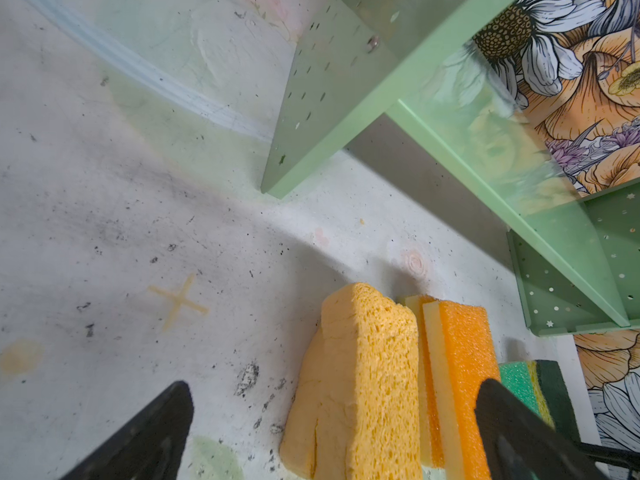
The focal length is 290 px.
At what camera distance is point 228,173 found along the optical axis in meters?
0.215

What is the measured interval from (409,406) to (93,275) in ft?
0.590

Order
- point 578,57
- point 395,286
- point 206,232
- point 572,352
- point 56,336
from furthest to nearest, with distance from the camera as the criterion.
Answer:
point 572,352, point 578,57, point 395,286, point 206,232, point 56,336

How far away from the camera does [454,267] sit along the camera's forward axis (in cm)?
38.5

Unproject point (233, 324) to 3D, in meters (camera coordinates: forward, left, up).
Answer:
(0.188, 0.053, -0.049)

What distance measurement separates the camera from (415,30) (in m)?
0.121

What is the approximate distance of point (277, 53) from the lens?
289 millimetres

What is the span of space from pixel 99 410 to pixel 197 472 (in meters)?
0.055

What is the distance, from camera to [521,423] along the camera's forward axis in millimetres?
75

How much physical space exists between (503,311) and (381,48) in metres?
0.435

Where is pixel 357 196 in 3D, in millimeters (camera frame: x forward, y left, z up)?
(301, -40, 42)

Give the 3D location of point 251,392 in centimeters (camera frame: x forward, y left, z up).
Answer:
(18.2, 4.1, -8.6)

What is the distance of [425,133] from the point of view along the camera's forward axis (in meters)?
0.153

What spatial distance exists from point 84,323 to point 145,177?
8.0 cm

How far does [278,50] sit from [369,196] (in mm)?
165

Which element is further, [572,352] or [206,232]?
[572,352]

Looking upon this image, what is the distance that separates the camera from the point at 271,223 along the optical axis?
22.6 centimetres

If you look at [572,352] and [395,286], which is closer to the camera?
[395,286]

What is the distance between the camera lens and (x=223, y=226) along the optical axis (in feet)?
0.662

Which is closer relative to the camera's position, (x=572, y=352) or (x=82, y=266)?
(x=82, y=266)

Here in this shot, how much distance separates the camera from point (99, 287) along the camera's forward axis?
15.3cm

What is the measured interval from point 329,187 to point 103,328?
192mm

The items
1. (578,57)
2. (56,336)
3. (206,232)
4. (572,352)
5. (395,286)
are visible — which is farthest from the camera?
(572,352)
